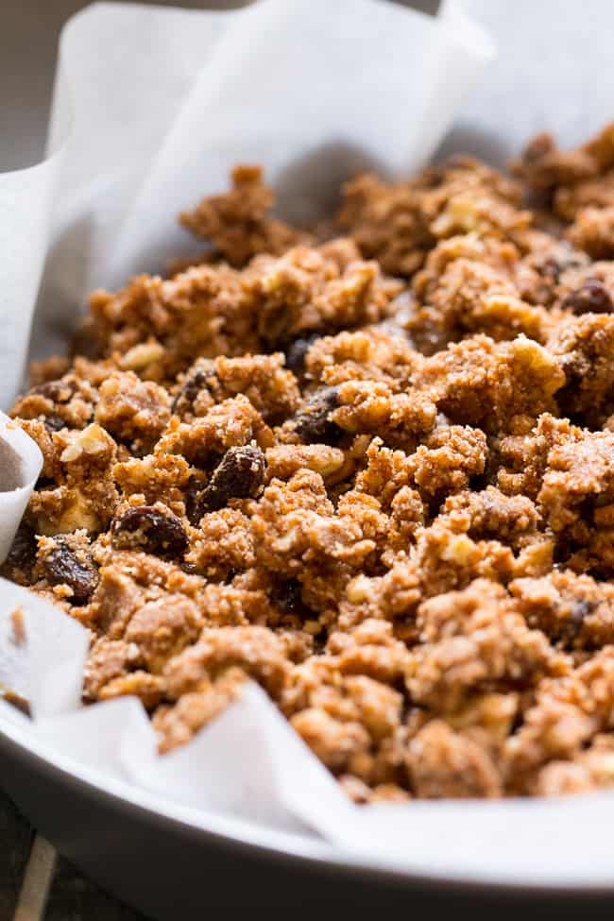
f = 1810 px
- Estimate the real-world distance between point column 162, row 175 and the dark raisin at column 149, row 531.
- About 12.1 centimeters
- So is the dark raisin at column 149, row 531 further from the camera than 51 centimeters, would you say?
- No
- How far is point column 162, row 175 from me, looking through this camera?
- About 40.0 centimeters
